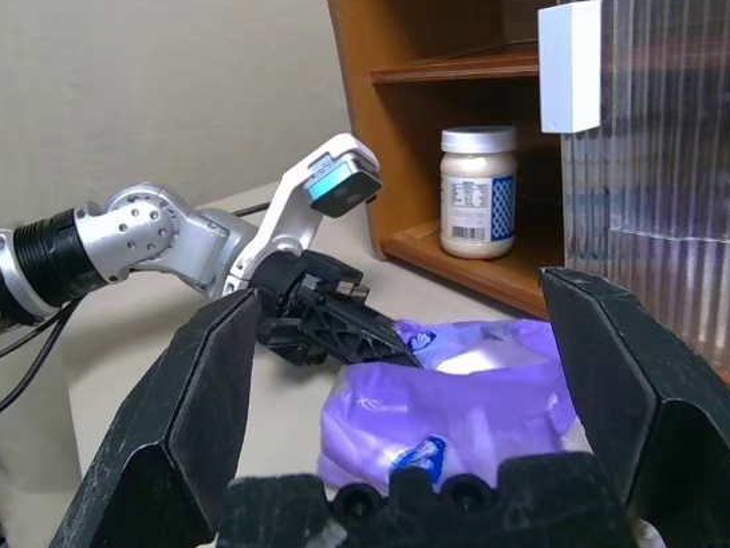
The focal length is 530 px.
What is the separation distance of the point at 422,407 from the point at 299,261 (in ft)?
0.417

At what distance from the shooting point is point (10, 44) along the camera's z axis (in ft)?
2.580

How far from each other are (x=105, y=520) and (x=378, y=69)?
42.3cm

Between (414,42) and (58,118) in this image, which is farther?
(58,118)

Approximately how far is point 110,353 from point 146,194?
11.5cm

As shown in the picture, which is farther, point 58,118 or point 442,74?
point 58,118

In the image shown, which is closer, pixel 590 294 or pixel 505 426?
pixel 590 294

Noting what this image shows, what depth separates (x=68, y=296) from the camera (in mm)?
331

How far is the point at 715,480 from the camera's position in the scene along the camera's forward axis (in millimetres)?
65

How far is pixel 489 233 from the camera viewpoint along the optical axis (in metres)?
0.399

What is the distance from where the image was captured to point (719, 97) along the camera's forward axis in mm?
226

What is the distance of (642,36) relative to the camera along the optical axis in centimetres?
24.2

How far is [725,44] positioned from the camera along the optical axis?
219mm

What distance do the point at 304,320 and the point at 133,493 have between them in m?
0.218

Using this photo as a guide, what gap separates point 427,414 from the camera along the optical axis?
208mm

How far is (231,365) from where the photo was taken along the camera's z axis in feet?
0.296

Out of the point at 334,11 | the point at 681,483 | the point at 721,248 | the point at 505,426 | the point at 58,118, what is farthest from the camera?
the point at 58,118

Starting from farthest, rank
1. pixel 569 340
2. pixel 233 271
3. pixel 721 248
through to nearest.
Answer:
pixel 233 271 > pixel 721 248 > pixel 569 340

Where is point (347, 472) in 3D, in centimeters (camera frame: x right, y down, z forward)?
(-0.7, 8.2, 22.0)

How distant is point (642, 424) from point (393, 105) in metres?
0.414

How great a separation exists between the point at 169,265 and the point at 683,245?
293mm

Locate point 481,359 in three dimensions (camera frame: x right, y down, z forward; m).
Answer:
(0.052, 0.039, 0.241)

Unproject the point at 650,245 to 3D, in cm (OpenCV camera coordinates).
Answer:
(14.1, -1.4, 26.8)
